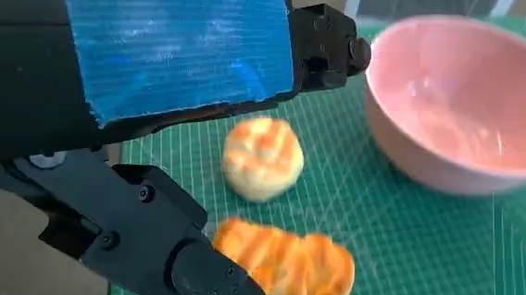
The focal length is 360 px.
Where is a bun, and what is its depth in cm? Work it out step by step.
Pixel: (264, 157)
Edge pixels: (263, 118), (263, 201)
Size in the image = 201 - 118 = 83 px
Real size ≈ 7.6 cm
Distance from the camera = focal length · real size / size in the image = 360 · 7.6 / 83 = 33.0 cm
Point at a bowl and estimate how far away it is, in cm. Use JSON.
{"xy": [477, 116], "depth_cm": 40.2}
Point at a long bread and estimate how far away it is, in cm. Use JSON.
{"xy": [289, 266], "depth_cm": 26.3}
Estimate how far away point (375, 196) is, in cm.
35.0
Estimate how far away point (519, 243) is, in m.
0.331
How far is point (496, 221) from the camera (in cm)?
34.4
